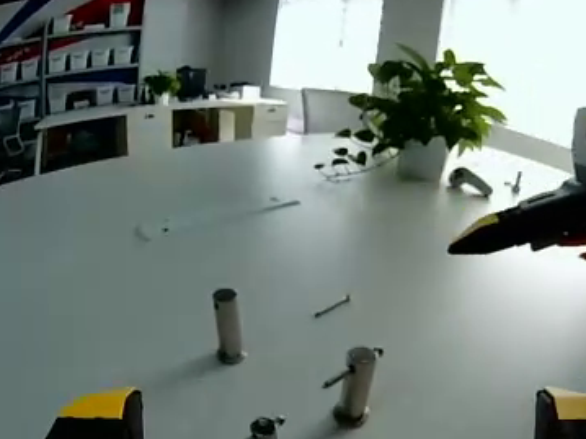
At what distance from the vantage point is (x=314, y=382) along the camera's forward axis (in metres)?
0.259

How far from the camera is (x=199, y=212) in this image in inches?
22.73

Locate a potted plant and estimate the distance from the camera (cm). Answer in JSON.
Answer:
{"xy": [428, 113], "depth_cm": 78.5}

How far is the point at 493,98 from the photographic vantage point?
6.854ft

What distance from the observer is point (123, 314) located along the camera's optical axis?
32.1 cm

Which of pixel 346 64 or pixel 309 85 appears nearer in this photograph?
pixel 346 64

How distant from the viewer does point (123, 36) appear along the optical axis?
4109 millimetres

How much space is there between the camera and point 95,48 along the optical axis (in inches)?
155.24

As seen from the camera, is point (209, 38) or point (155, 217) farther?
point (209, 38)

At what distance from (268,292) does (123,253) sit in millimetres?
219

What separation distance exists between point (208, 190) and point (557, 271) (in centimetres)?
66.4

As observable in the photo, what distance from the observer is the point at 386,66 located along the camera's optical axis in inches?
31.94

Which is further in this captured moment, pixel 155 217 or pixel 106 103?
pixel 106 103

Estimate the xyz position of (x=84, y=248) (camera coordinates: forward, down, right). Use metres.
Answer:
(0.437, 0.036, -0.306)

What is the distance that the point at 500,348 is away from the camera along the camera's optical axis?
290mm

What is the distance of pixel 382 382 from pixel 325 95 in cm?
165.5

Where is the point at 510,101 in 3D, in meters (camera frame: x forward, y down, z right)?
(1.998, -0.868, 1.496)

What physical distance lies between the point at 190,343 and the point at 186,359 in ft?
0.067
